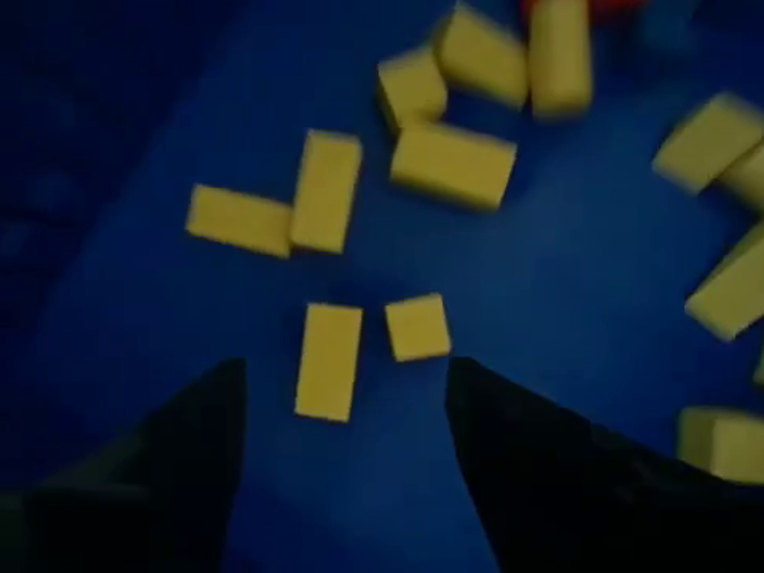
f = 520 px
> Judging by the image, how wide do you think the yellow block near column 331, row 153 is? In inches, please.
1.2
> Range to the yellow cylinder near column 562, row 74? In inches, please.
10.7
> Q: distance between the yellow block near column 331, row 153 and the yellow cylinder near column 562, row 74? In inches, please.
5.1
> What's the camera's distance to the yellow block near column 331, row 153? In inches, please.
11.1
